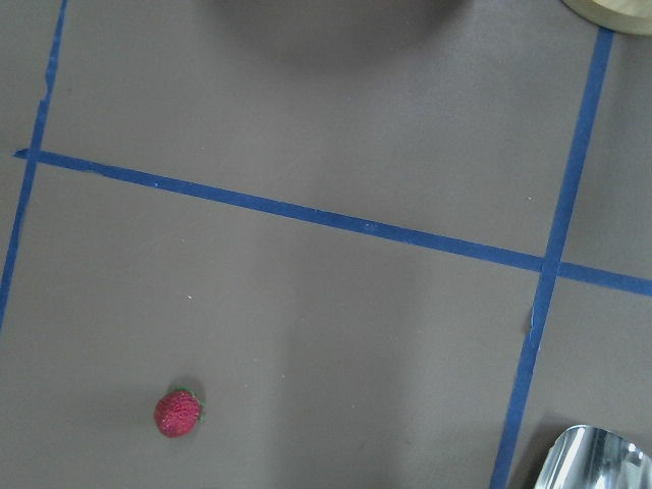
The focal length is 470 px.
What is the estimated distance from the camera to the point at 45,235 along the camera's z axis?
1.227 feet

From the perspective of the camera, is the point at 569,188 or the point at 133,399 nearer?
the point at 569,188

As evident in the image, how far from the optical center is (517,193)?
310 millimetres

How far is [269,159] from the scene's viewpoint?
1.118 ft

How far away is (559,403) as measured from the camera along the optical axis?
30.4 cm

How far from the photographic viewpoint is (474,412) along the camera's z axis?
31.3 centimetres

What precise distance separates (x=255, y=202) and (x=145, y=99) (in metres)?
0.119

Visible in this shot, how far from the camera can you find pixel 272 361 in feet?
1.112

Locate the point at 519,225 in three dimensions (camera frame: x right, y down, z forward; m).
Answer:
(0.127, -0.011, 0.309)

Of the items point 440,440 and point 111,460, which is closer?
point 440,440

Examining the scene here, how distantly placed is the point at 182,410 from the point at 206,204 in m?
0.148

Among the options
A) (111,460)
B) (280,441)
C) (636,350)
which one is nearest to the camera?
(636,350)

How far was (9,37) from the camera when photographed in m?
0.382

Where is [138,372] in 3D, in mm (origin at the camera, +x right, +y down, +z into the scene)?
(-143, 99, 358)

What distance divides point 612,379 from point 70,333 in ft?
1.279

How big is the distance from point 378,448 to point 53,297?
0.902ft

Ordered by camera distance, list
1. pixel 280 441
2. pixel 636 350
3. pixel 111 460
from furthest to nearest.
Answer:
pixel 111 460, pixel 280 441, pixel 636 350

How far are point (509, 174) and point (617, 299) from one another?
10.4 cm

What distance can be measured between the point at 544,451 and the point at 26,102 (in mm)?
464

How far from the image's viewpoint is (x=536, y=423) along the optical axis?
30.6 centimetres

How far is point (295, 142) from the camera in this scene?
337 millimetres

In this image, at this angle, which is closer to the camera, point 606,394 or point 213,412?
point 606,394

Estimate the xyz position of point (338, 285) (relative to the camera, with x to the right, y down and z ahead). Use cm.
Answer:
(0.9, 3.0, 33.1)
